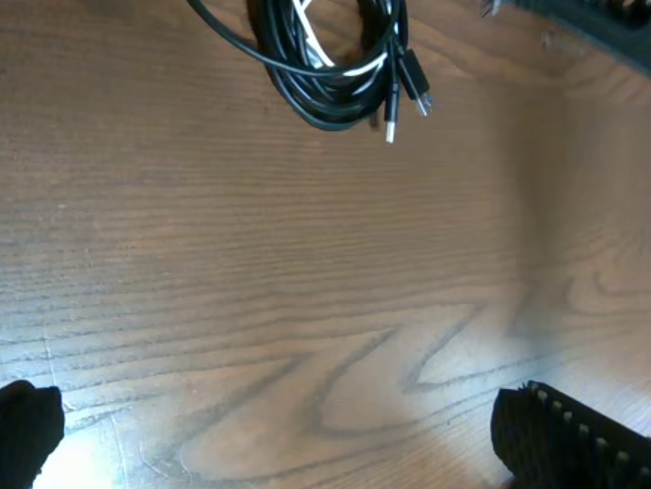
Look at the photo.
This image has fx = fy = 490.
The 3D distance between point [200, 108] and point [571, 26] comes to sixteen centimetres.
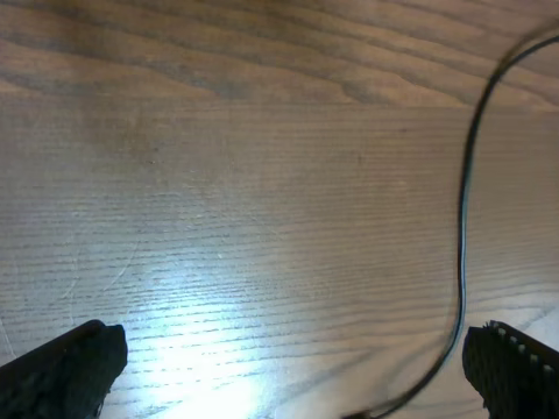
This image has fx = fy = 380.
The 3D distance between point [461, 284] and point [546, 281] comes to eleven centimetres.
